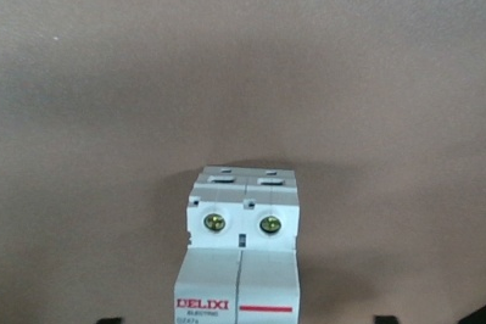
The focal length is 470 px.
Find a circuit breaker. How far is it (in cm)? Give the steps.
Location: (241, 284)
Edges: (174, 298), (299, 298)
Size in pixels = 299 - 174 = 125 px
Actual size ≈ 3.5 cm
Depth = focal length × actual size / size in pixels = 470 × 3.5 / 125 = 13.2 cm
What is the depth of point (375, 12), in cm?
17.0
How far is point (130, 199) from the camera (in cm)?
19.1
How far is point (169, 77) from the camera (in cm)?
17.7
